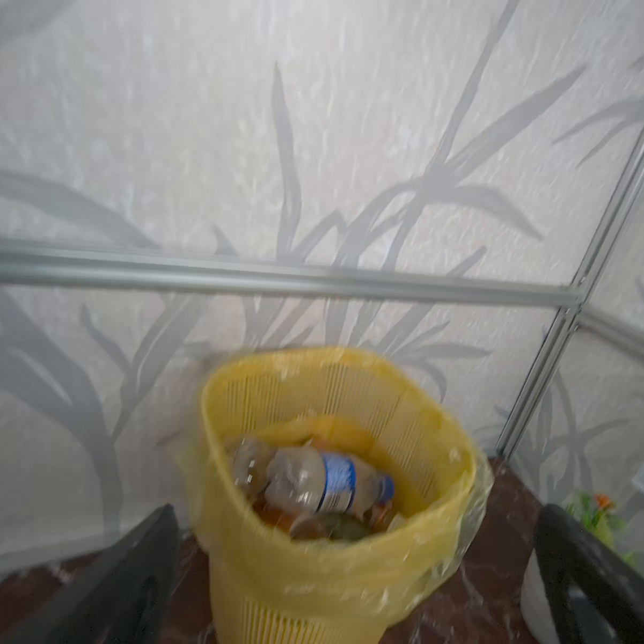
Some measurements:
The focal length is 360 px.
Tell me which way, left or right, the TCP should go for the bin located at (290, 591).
Left.

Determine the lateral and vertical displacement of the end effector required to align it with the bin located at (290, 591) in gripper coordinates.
Left 1.8 inches; down 7.1 inches.

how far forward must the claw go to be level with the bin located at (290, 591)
Approximately 3.3 inches.

